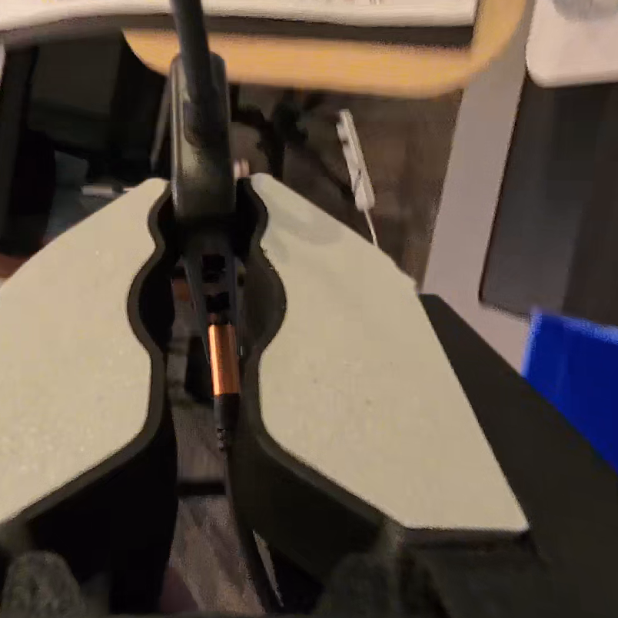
The surface at (90, 190) or the surface at (536, 45): which one is farther away from the camera?
The surface at (90, 190)
Relative to the camera, is the surface at (184, 549) farther off than the surface at (273, 194)? Yes or no?
Yes
Determine the distance from the surface at (273, 194) to the surface at (316, 84).
Approx. 24.9 cm
The surface at (316, 84) is how far from the camera?
Approx. 34.1 cm
Estimate, in the real 3D scene, the distance from the surface at (536, 45) to the surface at (90, 190).
Approx. 183.2 cm
